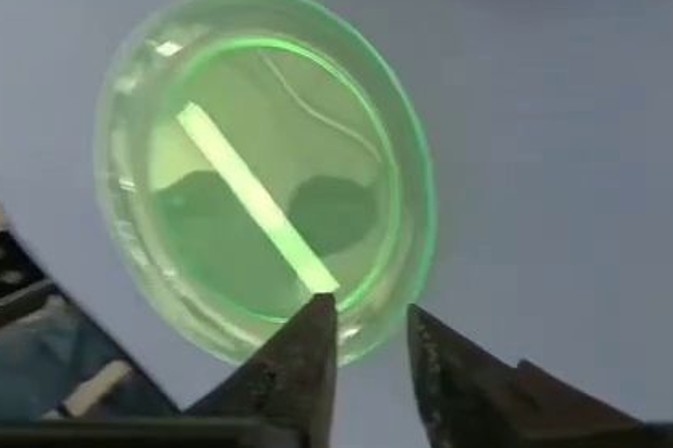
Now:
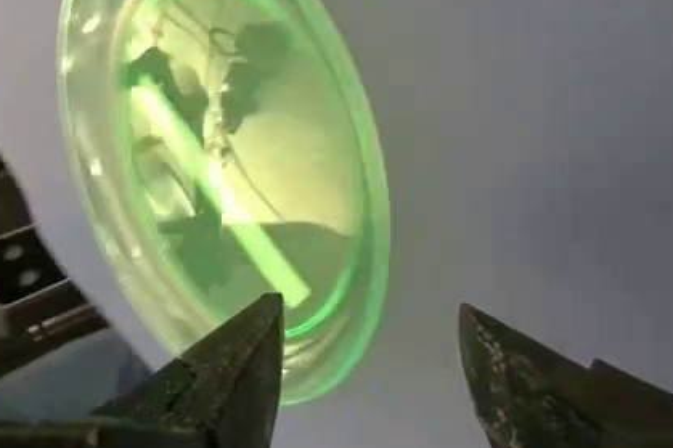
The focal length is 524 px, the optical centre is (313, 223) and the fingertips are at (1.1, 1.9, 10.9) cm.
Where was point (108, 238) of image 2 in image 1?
[135, 249]
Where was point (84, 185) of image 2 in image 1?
[108, 197]
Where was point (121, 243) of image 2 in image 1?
[151, 256]
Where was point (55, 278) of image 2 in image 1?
[36, 277]
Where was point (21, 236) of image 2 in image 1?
out of view
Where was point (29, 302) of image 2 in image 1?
[18, 300]
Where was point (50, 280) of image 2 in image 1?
[31, 279]
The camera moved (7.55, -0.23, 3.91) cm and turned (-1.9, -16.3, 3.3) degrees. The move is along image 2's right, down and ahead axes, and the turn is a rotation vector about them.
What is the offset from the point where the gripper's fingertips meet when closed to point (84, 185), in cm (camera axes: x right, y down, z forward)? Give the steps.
Match in image 1: (108, 197)
Lens distortion: small
With the camera's turn undone = (108, 197) rotated by (1.9, 16.3, -3.3) degrees = (265, 189)
Disparity in x = 265 - 84 = 181 px
Pixels from centre = 265 - 313 = -48 px
Depth = (focal length × move right - pixels from centre × move ahead) / disparity = (524 × 7.55 - (-48) × 3.91) / 181 = (3956.2 - (-187.68)) / 181 = 4143.88 / 181 = 22.9 cm
Right of the camera = (x - centre x) × depth / focal length = (84 - 313) × 22.9 / 524 = -10.0 cm
Down from the camera = (y - centre y) × depth / focal length = (185 - 223) × 22.9 / 524 = -1.7 cm
From the fingertips = (right, down, depth) - fingertips = (-10.0, -1.7, 22.9) - (1.1, 1.9, 10.9) = (-11.1, -3.6, 12.0) cm
Between the fingers? no
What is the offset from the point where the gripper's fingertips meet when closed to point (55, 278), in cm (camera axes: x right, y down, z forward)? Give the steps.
Match in image 1: (36, 277)
Lens distortion: small
With the camera's turn undone = (36, 277) rotated by (1.9, 16.3, -3.3) degrees = (209, 265)
Disparity in x = 209 - 55 = 154 px
Pixels from centre = 209 - 313 = -104 px
Depth = (focal length × move right - pixels from centre × move ahead) / disparity = (524 × 7.55 - (-104) × 3.91) / 154 = (3956.2 - (-406.64)) / 154 = 4362.84 / 154 = 28.3 cm
Right of the camera = (x - centre x) × depth / focal length = (55 - 313) × 28.3 / 524 = -13.9 cm
Down from the camera = (y - centre y) × depth / focal length = (278 - 223) × 28.3 / 524 = 3.0 cm
From the fingertips = (right, down, depth) - fingertips = (-13.9, 3.0, 28.3) - (1.1, 1.9, 10.9) = (-15.0, 1.1, 17.4) cm
Between the fingers? no
